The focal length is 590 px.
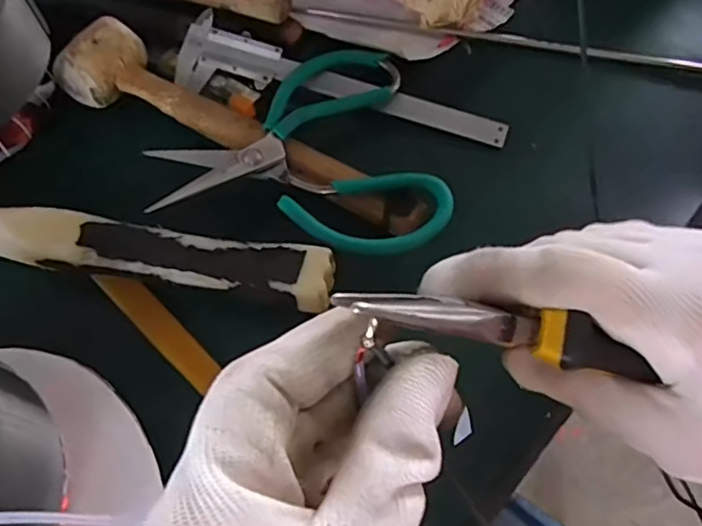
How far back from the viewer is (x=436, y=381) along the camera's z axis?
0.156m

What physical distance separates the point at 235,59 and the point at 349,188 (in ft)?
0.452

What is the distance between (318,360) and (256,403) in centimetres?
2.0

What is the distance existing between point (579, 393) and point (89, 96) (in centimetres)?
35.4

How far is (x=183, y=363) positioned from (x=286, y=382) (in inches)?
7.77

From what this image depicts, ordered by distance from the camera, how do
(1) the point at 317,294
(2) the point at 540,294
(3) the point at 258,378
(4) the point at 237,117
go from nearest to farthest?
(3) the point at 258,378
(2) the point at 540,294
(1) the point at 317,294
(4) the point at 237,117

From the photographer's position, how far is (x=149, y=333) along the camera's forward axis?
33.9cm

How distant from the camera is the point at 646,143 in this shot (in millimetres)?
393

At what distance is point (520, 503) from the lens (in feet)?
1.653

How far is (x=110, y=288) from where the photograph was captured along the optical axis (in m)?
0.353

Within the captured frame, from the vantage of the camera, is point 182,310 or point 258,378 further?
point 182,310

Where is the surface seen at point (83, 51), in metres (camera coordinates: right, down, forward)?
(-0.173, -0.137, 0.383)

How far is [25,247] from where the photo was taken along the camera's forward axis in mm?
338

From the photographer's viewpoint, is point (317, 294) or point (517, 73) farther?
point (517, 73)

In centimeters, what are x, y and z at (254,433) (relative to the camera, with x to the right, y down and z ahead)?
(-2.3, 4.1, 14.1)

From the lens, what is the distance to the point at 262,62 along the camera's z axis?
15.86 inches

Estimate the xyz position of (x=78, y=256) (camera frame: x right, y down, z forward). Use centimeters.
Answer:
(-15.4, -0.4, 33.2)

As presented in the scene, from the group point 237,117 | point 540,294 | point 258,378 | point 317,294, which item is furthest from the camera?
point 237,117

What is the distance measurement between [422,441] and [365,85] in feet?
0.968

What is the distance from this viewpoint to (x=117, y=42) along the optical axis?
1.289 ft

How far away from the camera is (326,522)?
0.460 ft

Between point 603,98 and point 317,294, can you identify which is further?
point 603,98

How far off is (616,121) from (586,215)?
77 millimetres
